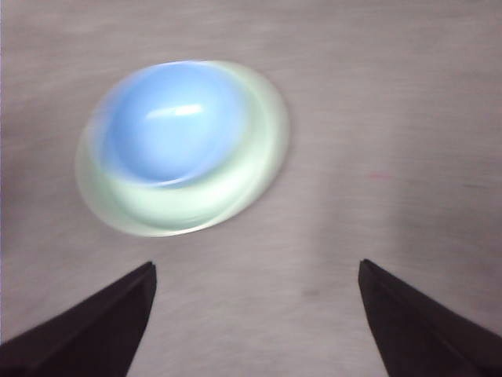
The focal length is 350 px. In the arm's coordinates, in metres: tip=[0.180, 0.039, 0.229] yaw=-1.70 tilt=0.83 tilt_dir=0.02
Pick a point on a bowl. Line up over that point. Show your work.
Bowl: at (176, 129)
Going straight down, the gripper lands at: (292, 325)
Error right in the image ≈ -0.122 m
Error up in the image ≈ 0.203 m
Image right, in the arm's axes = (cos(yaw), sin(yaw)) = (cos(-1.70), sin(-1.70)) = (-0.129, -0.992)
Image up, in the arm's axes = (-sin(yaw), cos(yaw)) = (0.992, -0.129)
Move = error right * image right + error up * image up = -0.122 * (-0.129, -0.992) + 0.203 * (0.992, -0.129) = (0.217, 0.095) m
Target = tip + move = (0.180, 0.039) + (0.217, 0.095) = (0.397, 0.134) m
Length of the move = sqrt(0.217^2 + 0.095^2) = 0.237 m
Lined up to begin with (within 0.02 m)? 0.237 >= 0.02, so no
